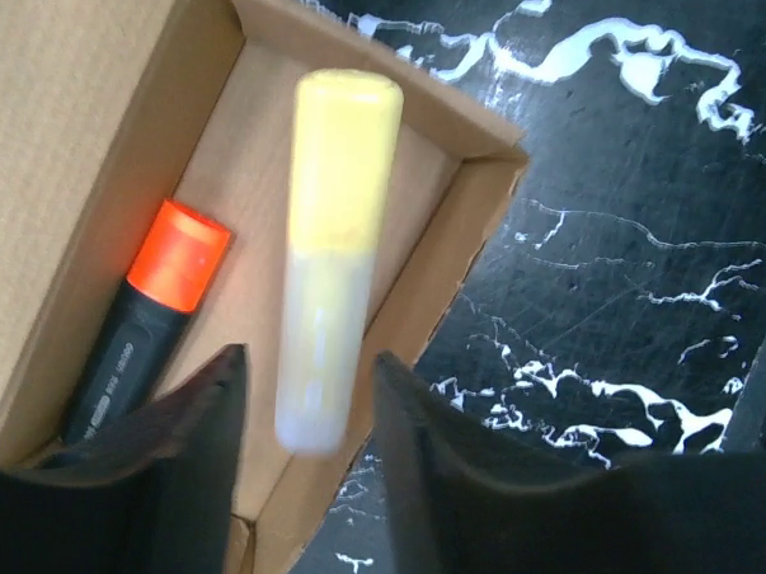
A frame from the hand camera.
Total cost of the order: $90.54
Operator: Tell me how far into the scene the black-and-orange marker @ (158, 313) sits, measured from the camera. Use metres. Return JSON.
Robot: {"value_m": 0.196}
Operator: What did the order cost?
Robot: $90.54
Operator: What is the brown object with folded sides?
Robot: A cardboard box
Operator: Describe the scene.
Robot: A yellow and whitish marker, slightly blurred, is close to the camera above an open cardboard box, near the dark gripper fingers. A black marker with an orange end lies inside the box. The box sits on a black surface with white marble-like veins.
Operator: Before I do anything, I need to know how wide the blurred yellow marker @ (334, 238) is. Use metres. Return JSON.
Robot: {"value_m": 0.021}
